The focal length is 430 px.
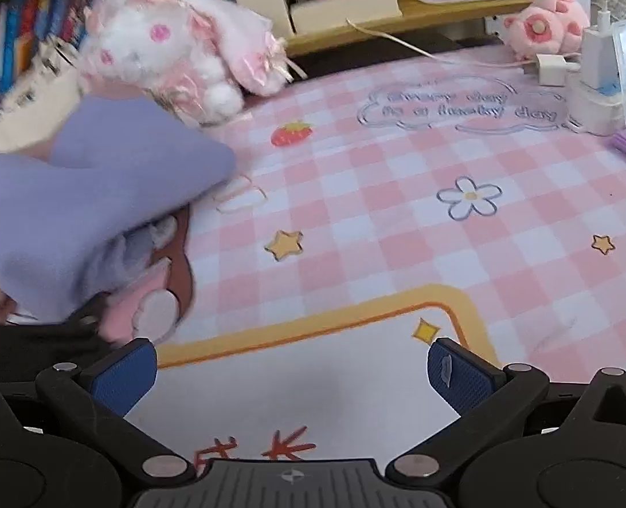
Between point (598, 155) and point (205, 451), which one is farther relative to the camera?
point (598, 155)

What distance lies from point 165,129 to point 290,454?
289 mm

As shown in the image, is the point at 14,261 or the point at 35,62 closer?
the point at 14,261

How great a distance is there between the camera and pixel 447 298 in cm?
22.2

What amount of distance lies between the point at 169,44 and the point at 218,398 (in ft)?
1.032

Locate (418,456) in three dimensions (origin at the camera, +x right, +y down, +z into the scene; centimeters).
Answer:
(1.7, 3.2, 6.0)

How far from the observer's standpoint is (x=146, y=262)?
0.985ft

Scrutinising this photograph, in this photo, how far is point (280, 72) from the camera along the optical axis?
408mm

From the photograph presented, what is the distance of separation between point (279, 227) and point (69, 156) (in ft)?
0.685

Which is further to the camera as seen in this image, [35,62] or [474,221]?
[35,62]

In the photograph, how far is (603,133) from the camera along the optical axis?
27.3cm

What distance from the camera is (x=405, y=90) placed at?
38.6cm

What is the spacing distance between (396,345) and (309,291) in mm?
63

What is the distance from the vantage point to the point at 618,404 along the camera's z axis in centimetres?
7.0

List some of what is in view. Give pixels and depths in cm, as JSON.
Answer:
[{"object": "lilac garment", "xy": [75, 214], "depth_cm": 26.1}, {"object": "small pink plush", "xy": [545, 25], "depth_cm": 33.3}]

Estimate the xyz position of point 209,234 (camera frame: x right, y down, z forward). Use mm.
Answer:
(-75, -14, 304)

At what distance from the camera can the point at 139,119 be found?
35.2cm

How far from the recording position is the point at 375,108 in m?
0.372
